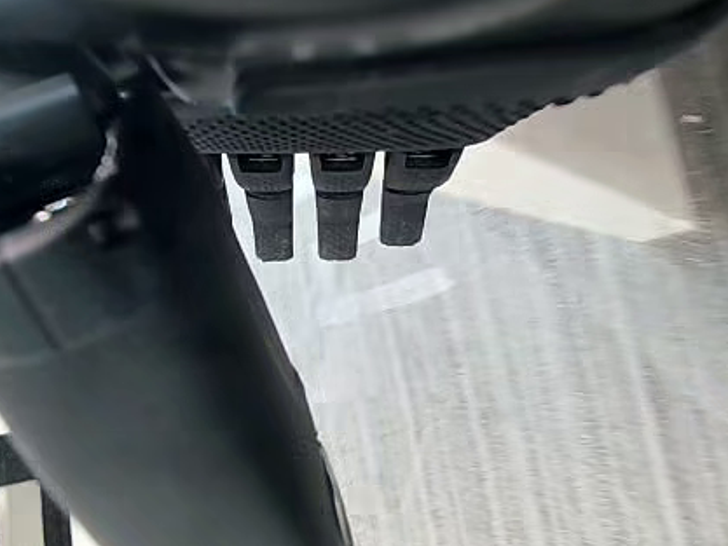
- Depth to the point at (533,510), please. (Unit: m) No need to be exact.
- 0.69 m.
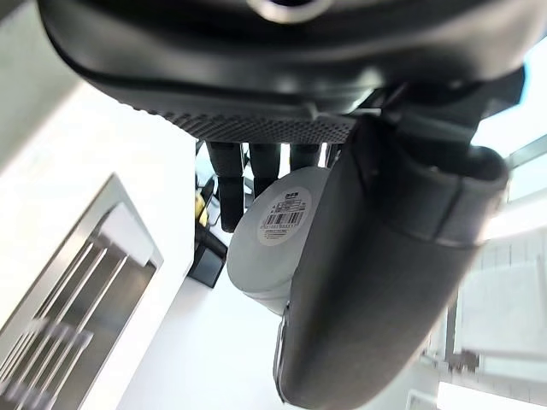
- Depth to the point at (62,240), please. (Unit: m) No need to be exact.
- 0.19 m.
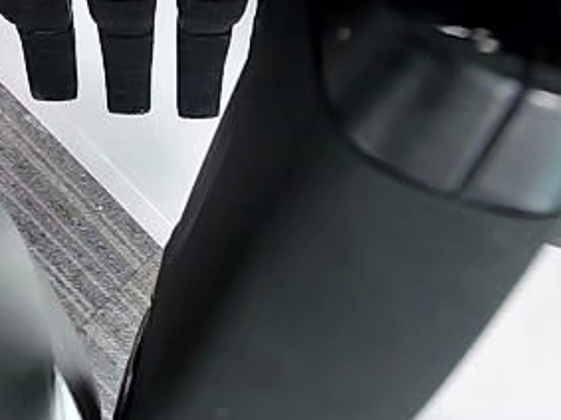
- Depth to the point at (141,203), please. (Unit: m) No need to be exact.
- 0.58 m.
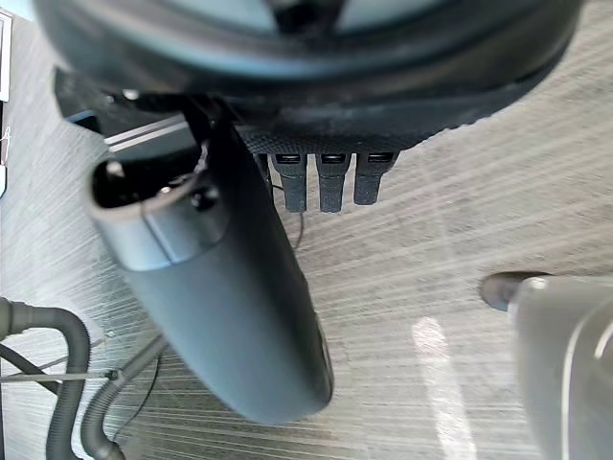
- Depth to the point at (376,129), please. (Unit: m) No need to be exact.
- 0.06 m.
